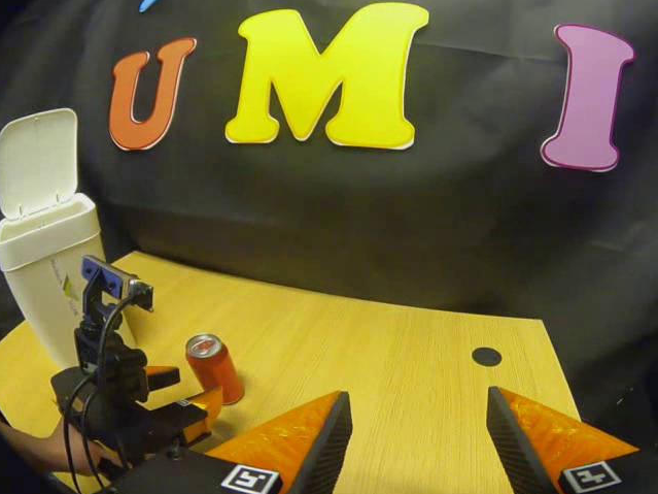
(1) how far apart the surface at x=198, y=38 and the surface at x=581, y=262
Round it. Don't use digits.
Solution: Ninety-four centimetres
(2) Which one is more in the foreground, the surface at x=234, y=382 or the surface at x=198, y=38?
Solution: The surface at x=234, y=382
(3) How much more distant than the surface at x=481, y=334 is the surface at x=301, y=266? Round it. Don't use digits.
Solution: Twelve centimetres
